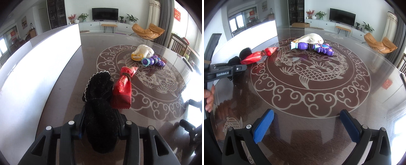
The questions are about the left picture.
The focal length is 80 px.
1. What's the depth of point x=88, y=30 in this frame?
215.3 cm
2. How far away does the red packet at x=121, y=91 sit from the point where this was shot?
11.3 cm
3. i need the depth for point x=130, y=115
12.1 cm
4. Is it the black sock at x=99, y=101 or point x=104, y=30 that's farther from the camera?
point x=104, y=30
